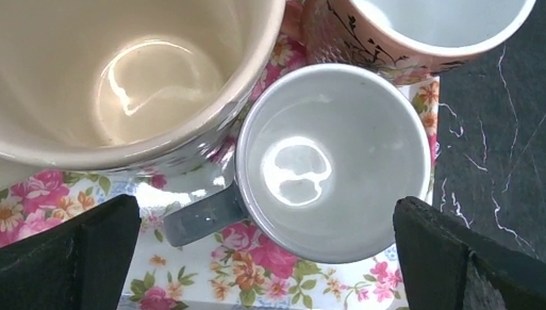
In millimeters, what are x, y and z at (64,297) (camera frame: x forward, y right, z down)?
(102, -46, 31)

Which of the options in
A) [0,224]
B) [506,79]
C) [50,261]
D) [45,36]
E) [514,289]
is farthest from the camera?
[506,79]

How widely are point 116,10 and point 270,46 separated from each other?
0.340 ft

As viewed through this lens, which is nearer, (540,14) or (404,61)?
(404,61)

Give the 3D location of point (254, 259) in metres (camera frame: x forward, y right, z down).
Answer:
(0.237, -0.009, 0.053)

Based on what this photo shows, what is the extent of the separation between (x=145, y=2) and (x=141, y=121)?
6.2 centimetres

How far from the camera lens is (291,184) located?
23.4 centimetres

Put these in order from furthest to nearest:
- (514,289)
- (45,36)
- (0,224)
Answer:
(0,224)
(45,36)
(514,289)

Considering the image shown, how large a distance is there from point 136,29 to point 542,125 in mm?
235

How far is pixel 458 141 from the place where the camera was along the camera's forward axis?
26.3 centimetres

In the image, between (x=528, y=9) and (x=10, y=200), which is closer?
(x=528, y=9)

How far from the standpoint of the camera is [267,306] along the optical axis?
9.27 inches

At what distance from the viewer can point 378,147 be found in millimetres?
177

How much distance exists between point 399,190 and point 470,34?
66mm

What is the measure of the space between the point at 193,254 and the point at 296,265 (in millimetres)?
53

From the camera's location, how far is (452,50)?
15.1 cm

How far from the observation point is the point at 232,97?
0.345ft

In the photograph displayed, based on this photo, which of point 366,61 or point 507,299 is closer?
point 507,299

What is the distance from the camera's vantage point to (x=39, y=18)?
14.9cm

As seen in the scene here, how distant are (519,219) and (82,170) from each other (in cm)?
24.7

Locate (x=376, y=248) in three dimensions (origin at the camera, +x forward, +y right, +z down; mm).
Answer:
(157, 35, 32)

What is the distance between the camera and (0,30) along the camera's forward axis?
13.1cm

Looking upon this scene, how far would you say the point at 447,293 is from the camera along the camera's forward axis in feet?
0.334
